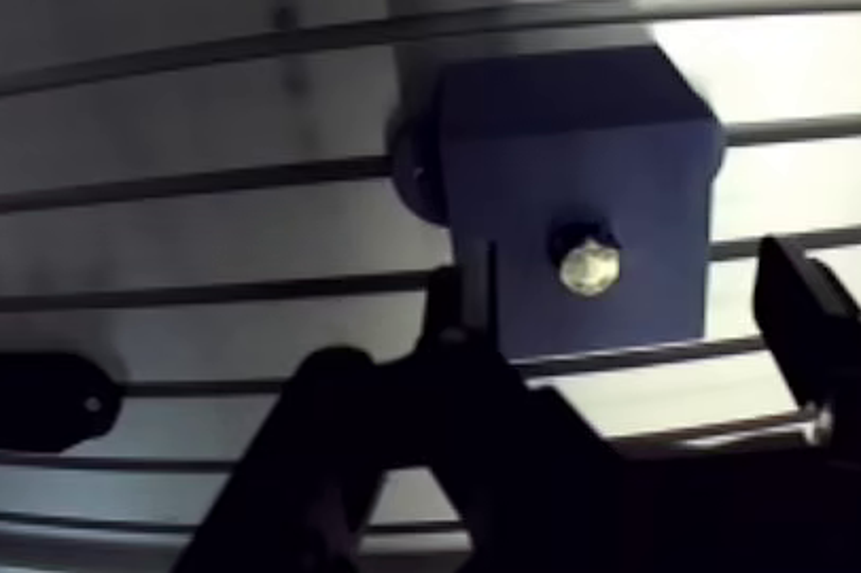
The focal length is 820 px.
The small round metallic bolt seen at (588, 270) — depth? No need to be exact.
9 inches
